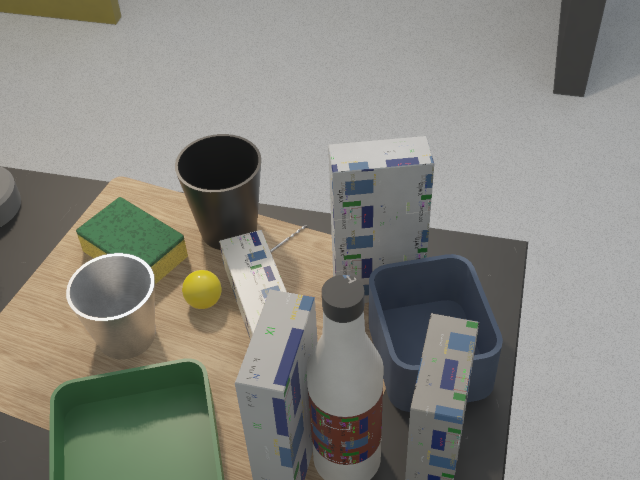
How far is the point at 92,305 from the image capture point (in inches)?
34.16

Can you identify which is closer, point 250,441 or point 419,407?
point 419,407

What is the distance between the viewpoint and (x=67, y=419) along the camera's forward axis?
0.82 meters

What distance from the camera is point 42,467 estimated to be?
78.8 centimetres

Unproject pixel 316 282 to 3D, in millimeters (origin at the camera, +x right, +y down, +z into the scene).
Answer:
(-4, 45, 924)

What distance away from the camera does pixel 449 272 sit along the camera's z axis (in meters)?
0.87

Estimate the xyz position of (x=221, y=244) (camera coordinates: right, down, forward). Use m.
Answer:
(-0.102, 0.005, 0.915)

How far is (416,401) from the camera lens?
2.032ft

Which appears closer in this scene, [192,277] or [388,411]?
[388,411]

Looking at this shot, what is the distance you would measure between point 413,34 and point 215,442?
183.2 cm

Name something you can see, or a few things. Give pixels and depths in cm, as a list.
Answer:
- bottle (345, 387): 65.8 cm

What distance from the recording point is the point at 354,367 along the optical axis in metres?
0.65

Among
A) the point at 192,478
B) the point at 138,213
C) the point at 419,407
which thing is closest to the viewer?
the point at 419,407

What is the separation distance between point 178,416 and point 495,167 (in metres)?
1.36

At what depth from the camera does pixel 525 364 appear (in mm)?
1653

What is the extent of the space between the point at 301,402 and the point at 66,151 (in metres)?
1.58

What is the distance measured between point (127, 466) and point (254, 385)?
22.0 cm

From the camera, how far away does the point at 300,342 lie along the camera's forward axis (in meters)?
0.66
